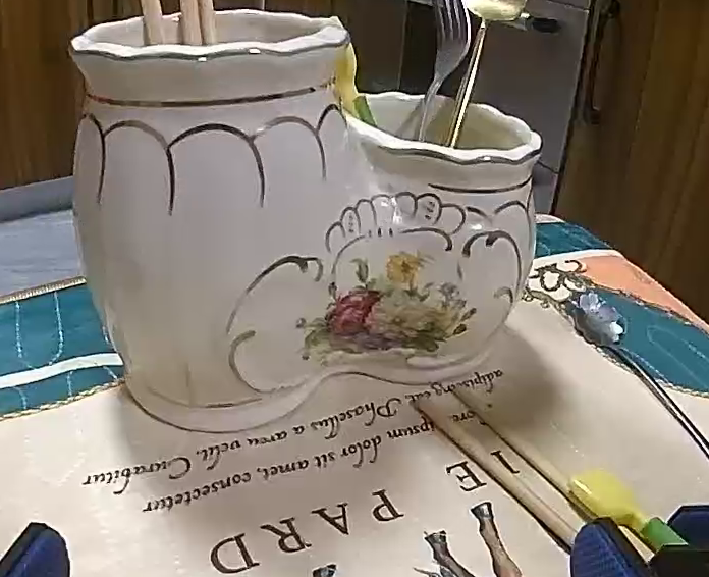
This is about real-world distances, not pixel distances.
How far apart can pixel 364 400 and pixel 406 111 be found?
0.400ft

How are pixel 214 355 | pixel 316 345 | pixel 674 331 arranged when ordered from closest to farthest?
pixel 214 355
pixel 316 345
pixel 674 331

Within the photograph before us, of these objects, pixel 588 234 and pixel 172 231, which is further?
pixel 588 234

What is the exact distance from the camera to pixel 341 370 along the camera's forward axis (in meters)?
0.243

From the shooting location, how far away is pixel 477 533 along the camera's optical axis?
186 mm

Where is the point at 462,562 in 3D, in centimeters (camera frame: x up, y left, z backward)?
(-8.2, -3.4, -17.6)

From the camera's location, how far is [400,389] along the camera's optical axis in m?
0.245

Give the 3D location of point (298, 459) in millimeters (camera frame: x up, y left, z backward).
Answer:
(-58, 19, -208)

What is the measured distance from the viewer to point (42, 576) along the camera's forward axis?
0.293 ft

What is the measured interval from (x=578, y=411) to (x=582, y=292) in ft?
0.330

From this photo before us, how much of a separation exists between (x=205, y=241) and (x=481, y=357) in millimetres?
136

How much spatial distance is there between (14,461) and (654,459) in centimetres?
23.9

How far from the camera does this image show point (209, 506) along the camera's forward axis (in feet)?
0.608

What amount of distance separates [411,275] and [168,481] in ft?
0.348

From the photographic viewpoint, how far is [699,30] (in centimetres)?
51.3

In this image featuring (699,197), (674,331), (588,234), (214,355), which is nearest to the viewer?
(214,355)

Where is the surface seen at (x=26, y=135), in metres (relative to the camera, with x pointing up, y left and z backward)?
(0.397, 0.793, -1.361)

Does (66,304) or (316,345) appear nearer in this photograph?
(316,345)

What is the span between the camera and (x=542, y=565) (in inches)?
6.94

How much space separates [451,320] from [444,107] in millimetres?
96

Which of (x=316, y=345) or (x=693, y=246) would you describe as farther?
(x=693, y=246)

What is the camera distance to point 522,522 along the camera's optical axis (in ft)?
0.627

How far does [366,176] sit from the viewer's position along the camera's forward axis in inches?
7.98
